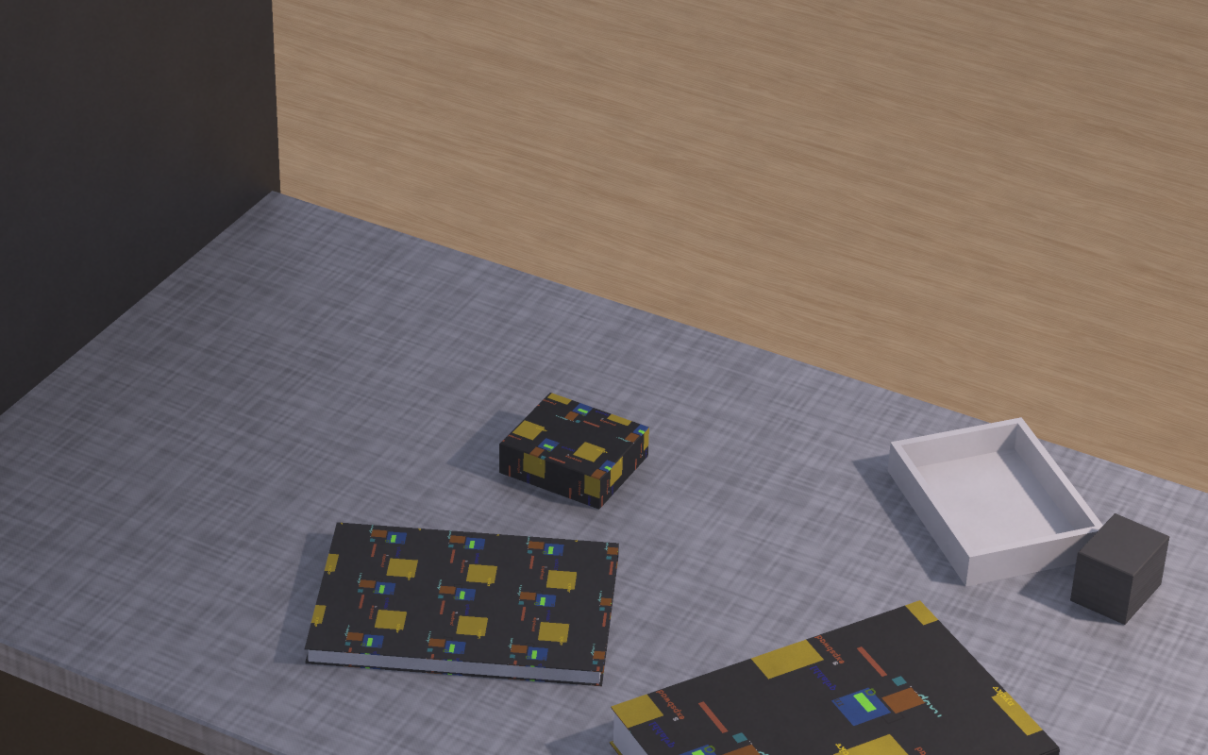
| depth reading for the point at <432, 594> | 7 feet |
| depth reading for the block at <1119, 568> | 7 feet |
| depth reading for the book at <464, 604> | 7 feet |
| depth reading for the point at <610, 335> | 7 feet |
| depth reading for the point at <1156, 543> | 7 feet |
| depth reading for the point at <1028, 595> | 7 feet |
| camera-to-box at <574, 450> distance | 7 feet |
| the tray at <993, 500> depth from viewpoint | 7 feet |
